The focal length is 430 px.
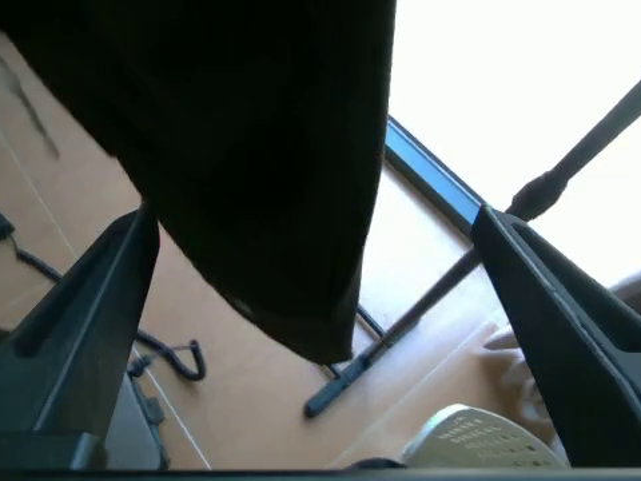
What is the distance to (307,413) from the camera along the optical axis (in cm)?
106.5

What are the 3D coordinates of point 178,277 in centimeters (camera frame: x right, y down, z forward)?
(-40.3, 10.3, 119.4)

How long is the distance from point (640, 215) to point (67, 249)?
1393mm

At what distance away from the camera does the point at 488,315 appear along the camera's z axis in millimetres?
1222

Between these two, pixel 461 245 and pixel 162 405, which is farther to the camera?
pixel 461 245

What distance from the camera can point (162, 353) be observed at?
109.8 cm

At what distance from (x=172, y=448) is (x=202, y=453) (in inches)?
2.85

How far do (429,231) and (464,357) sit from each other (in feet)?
1.208

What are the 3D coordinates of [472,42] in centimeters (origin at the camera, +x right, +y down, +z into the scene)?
(38.7, -51.1, 114.5)

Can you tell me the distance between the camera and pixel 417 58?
4.247 ft

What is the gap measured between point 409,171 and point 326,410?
0.748 m

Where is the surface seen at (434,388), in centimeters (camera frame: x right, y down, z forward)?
(28.6, 37.4, 112.4)

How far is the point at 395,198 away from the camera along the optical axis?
1359 millimetres

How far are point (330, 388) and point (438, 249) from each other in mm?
515

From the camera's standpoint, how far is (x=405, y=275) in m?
1.249

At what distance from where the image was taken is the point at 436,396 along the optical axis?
111.5 centimetres

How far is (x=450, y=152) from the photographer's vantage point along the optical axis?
136.2cm

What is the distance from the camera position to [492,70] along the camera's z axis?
3.795 feet

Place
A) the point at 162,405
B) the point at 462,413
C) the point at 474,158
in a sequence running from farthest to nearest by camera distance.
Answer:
the point at 474,158
the point at 162,405
the point at 462,413

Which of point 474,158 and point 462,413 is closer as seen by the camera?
point 462,413

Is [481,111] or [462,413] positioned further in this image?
[481,111]

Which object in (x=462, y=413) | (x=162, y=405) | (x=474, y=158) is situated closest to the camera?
(x=462, y=413)

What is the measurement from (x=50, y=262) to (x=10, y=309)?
0.148m
